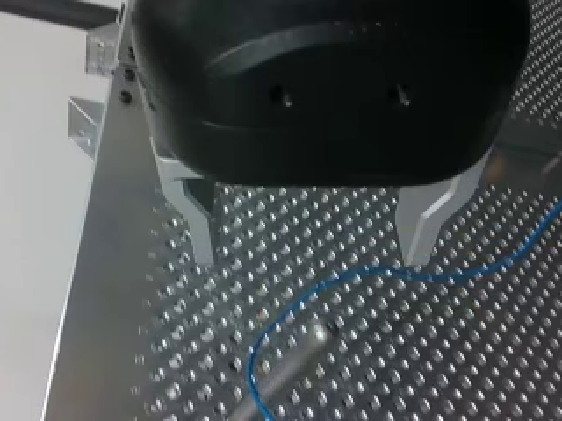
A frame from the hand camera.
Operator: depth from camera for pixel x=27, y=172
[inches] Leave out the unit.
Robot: 17
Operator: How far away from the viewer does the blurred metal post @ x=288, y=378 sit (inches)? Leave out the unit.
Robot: 10
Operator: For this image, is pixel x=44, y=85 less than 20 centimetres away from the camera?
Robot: No.
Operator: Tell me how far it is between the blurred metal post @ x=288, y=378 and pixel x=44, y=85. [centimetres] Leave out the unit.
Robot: 39
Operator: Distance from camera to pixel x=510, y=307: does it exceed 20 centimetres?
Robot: Yes.
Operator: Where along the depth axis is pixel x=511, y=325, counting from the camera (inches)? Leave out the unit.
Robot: 18
